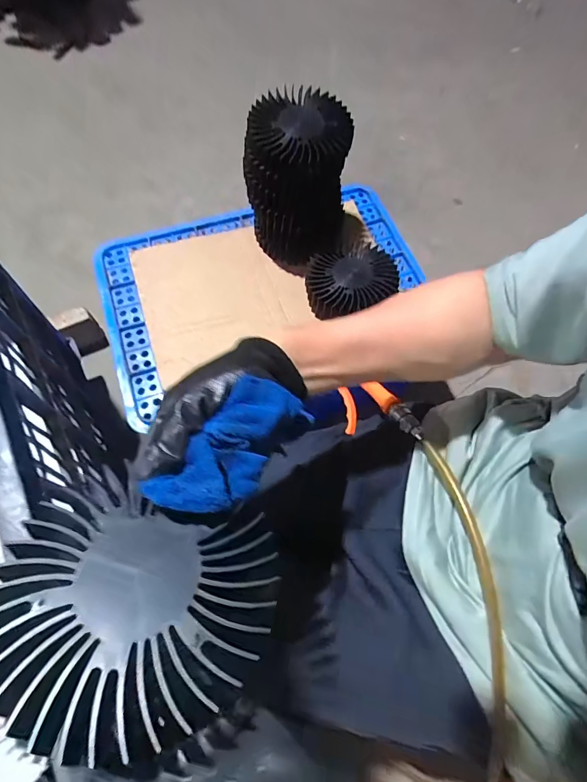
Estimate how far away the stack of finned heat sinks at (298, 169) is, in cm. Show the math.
Edge pixels: (311, 86), (288, 272)
Actual span ≈ 32.6 cm
Span in the image = √((311 - 288)² + (272 - 86)²) = 187 px
Focal length ≈ 400 px
Distance from the camera = focal length · actual span / span in the image = 400 · 32.6 / 187 = 69.7 cm
